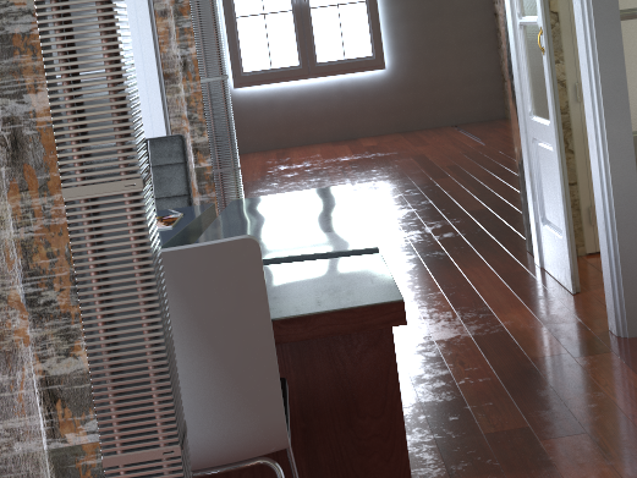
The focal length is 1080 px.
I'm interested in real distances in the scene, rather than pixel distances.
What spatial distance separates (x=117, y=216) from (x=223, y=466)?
0.79 m

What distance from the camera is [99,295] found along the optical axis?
1.60 m

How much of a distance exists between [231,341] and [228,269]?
15cm

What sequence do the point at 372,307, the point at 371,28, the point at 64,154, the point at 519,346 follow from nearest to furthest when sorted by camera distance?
1. the point at 64,154
2. the point at 372,307
3. the point at 519,346
4. the point at 371,28

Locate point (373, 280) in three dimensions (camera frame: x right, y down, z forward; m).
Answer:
(0.13, 0.10, 2.59)

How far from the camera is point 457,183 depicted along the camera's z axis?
769 cm

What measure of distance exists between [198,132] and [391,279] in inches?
90.0

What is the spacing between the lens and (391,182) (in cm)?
813

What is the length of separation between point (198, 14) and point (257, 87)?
6.64m

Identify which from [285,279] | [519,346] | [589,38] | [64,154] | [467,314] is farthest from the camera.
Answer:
[467,314]

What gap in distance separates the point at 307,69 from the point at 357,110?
702 mm

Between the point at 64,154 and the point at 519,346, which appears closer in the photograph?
the point at 64,154

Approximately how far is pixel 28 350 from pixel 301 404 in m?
1.37

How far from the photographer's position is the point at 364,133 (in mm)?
11311

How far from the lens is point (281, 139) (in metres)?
11.3

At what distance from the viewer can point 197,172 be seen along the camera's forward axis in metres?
4.72

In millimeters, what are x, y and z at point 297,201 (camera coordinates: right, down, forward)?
(-73, -135, 3851)

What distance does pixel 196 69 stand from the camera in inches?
183

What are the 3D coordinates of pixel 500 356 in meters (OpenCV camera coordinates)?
(0.66, 0.42, 3.97)

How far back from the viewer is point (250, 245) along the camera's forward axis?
1.97m

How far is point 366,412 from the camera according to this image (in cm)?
290

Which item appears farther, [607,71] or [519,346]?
[519,346]
